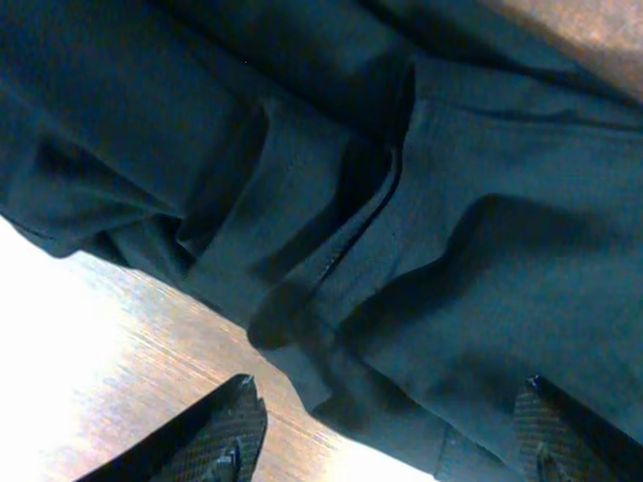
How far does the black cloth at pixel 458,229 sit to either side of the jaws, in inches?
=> 1 inch to the right, more or less.
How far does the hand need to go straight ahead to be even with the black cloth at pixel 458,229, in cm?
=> Approx. 6 centimetres.
